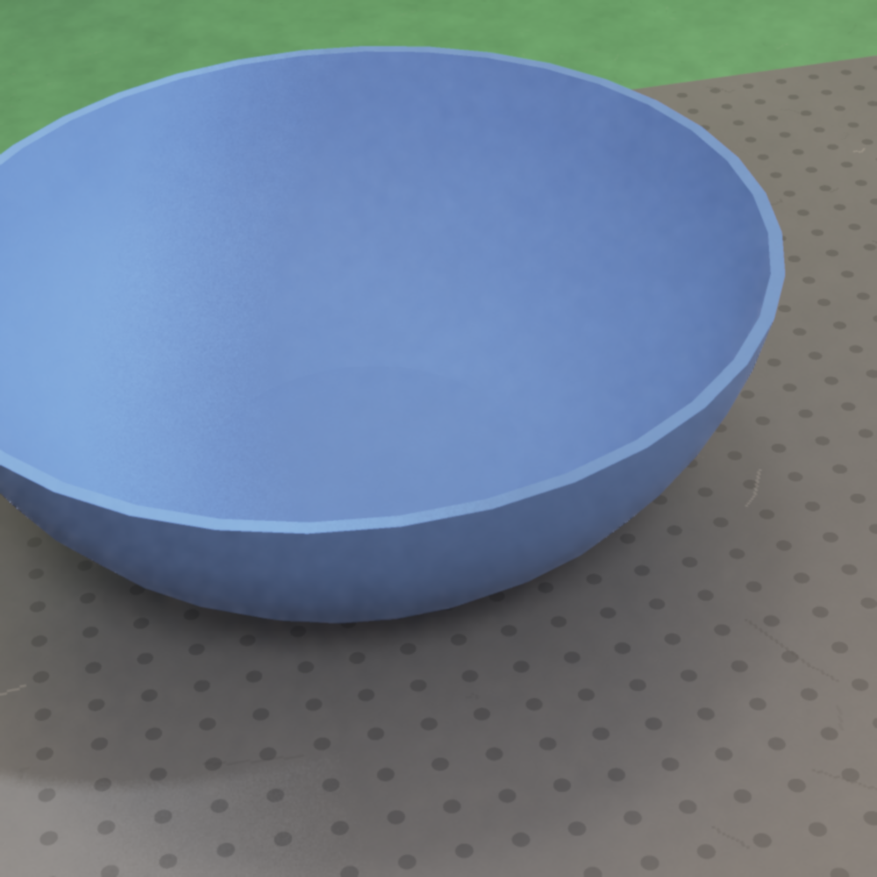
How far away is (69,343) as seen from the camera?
440 millimetres

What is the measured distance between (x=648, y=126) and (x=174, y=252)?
12.7 cm

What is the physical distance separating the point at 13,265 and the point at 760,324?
0.183m

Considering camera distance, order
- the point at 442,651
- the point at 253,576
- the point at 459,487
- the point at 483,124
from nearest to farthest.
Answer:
the point at 253,576
the point at 442,651
the point at 459,487
the point at 483,124

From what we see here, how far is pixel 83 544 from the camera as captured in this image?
348 millimetres

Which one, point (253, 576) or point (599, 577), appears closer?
point (253, 576)

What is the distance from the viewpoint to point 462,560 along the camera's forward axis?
33.5 centimetres

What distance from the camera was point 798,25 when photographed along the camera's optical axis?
2124 millimetres

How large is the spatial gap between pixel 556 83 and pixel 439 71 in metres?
0.033

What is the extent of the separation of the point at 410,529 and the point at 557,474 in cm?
10.8

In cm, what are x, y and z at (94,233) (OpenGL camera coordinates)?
(-8.7, 5.2, -45.4)

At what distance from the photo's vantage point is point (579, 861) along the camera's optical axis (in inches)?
13.50

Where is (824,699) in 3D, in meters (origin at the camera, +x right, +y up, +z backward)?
(0.081, -0.054, -0.373)

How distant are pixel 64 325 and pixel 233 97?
7.8 centimetres

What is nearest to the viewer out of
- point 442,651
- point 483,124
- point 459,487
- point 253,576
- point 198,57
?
point 253,576

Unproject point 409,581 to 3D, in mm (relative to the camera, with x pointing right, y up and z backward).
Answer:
(-5, -27, -337)

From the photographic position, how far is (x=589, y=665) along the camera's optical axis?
15.10 inches

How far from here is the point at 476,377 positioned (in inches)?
18.04

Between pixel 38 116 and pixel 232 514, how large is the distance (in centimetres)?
169.9

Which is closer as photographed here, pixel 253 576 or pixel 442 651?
pixel 253 576

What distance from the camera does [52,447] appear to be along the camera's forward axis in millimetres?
414

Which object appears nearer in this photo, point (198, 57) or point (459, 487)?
point (459, 487)

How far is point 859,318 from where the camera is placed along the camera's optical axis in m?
0.480
